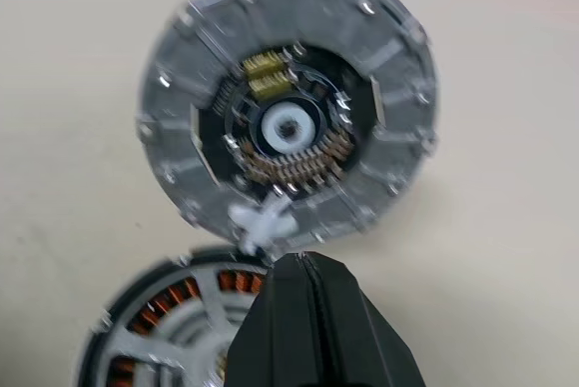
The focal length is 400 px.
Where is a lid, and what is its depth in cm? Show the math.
Location: (289, 100)
Edges: (138, 118), (433, 118)
Size in the image = 433 − 138 = 295 px
Actual size ≈ 9.2 cm
Depth = focal length × actual size ÷ size in the image = 400 × 9.2 ÷ 295 = 12.5 cm
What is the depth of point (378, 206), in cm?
14.2
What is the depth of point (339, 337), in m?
0.064
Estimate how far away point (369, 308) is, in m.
0.074
